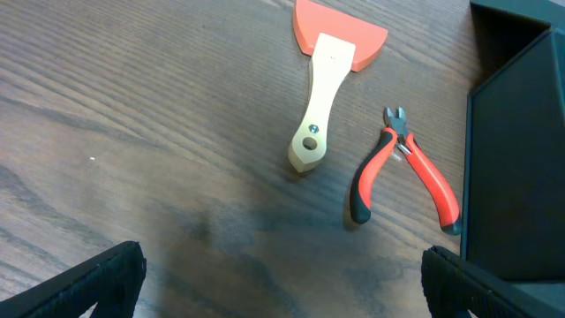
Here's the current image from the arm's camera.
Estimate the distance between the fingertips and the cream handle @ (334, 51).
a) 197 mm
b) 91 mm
a
